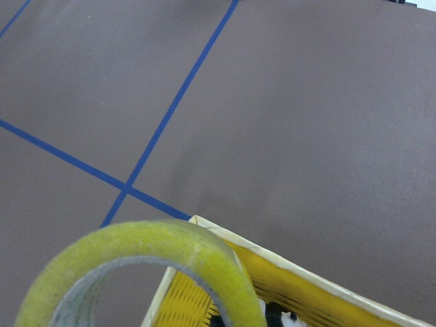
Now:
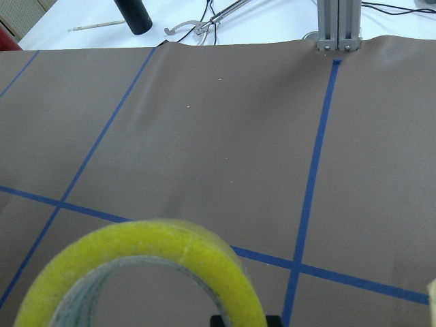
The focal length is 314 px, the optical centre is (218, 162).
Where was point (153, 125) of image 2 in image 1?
[51, 31]
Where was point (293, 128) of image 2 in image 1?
[173, 61]
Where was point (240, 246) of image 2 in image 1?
[90, 163]
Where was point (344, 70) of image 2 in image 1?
[241, 10]
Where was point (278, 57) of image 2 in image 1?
out of view
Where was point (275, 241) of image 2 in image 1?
[118, 164]
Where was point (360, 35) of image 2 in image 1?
out of view
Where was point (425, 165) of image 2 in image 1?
[265, 120]
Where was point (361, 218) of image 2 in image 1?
[193, 157]
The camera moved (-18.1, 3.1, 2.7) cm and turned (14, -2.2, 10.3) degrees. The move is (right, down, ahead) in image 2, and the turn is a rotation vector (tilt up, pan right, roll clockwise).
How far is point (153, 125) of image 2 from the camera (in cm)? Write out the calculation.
In image 1: (51, 31)
Lens distortion: small
Corrected for the turn = (51, 31) rotated by (-14, 2.2, -10.3) degrees = (62, 143)
Disparity in x = 62 - 153 = -91 px
Pixels from centre = 62 - 218 = -156 px
Depth = (focal length × move right - pixels from centre × move ahead) / disparity = (314 × (-18.1) - (-156) × 2.7) / (-91) = (-5683.4 - (-421.2)) / (-91) = -5262.2 / (-91) = 57.8 cm
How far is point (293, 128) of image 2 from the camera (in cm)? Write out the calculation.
In image 1: (173, 61)
Lens distortion: small
Corrected for the turn = (173, 61) rotated by (-14, 2.2, -10.3) degrees = (177, 149)
Disparity in x = 177 - 293 = -116 px
Pixels from centre = 177 - 218 = -41 px
Depth = (focal length × move right - pixels from centre × move ahead) / disparity = (314 × (-18.1) - (-41) × 2.7) / (-116) = (-5683.4 - (-110.7)) / (-116) = -5572.7 / (-116) = 48.0 cm
